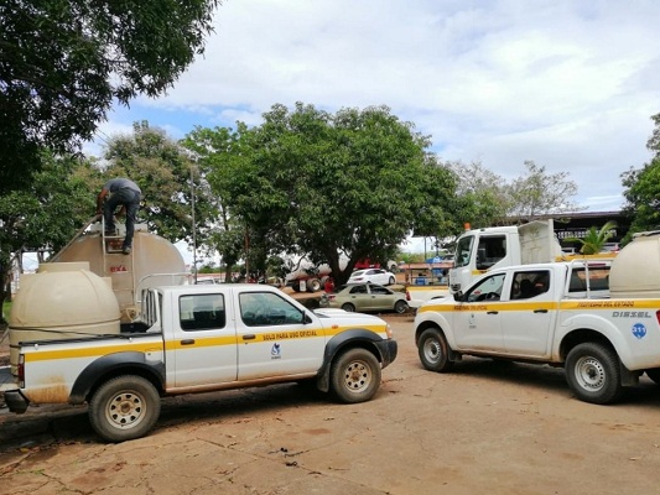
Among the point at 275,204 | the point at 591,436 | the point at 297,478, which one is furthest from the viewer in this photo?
the point at 275,204

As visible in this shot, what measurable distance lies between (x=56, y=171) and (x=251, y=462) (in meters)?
20.3

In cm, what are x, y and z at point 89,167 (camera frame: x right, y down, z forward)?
(-1436, -477, 3351)

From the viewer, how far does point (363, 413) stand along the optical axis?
23.3ft

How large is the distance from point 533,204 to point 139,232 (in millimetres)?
29609

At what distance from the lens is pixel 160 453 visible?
586cm

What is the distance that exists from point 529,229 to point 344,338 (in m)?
8.44

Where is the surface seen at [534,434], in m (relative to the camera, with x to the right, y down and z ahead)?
(2.19, 2.01, 6.04)

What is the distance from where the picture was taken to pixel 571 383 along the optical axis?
7471 millimetres

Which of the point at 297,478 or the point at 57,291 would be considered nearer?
the point at 297,478

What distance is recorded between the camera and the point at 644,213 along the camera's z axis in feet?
91.9

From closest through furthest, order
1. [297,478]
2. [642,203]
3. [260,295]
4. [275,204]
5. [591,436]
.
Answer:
[297,478], [591,436], [260,295], [275,204], [642,203]

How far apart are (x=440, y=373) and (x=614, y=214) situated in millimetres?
30034

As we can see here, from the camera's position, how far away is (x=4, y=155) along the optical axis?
9.15m

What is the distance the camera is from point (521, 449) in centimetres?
556

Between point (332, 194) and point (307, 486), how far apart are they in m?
16.2

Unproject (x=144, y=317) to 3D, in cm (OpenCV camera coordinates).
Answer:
(-257, 97, 777)

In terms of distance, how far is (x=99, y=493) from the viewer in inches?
191

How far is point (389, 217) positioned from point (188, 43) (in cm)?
1278

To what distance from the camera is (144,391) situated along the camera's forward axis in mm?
6457

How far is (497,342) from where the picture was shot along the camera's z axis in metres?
8.65

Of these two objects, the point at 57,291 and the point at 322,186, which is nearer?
the point at 57,291

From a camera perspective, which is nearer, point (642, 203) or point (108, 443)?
point (108, 443)
